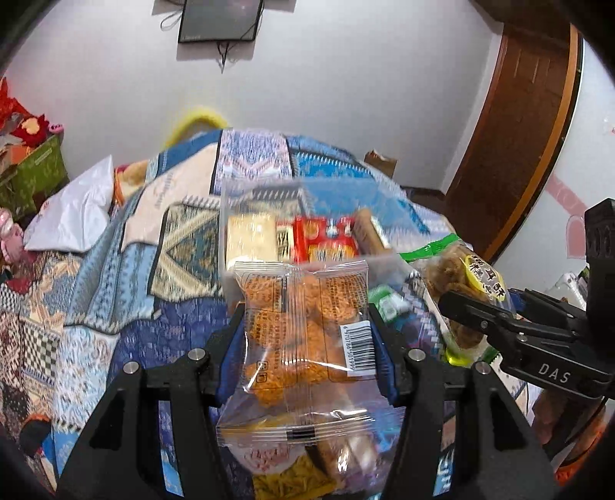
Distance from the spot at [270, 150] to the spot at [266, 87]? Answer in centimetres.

89 cm

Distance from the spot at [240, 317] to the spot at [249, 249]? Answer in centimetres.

15 cm

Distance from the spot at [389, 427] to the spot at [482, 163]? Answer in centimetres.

217 cm

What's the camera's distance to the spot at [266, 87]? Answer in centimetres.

108 cm

